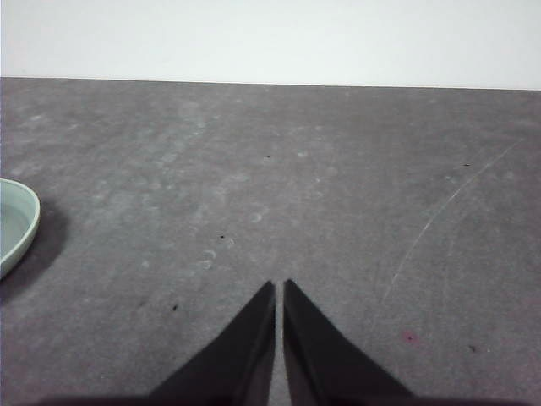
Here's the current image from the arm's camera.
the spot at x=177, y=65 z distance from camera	70.7 cm
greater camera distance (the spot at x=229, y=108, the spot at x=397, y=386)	The spot at x=229, y=108
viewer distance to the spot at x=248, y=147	48.9 cm
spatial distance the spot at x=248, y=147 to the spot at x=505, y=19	47.2 cm
